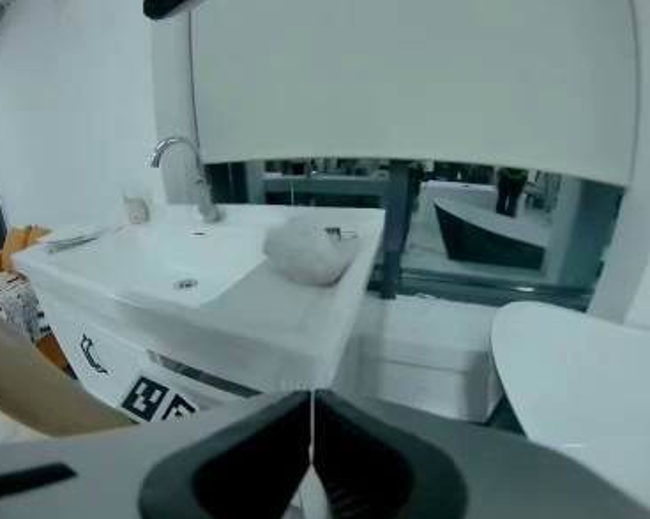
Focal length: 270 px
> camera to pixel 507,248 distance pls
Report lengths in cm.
Approx. 121.8 centimeters
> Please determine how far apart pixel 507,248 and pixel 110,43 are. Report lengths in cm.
Approx. 199.0 centimeters
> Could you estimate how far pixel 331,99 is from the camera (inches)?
Approx. 29.4 inches
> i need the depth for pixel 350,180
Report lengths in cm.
Approx. 137.4 centimeters
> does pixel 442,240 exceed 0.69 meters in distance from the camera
Yes
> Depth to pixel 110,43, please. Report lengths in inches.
Approx. 26.3 inches
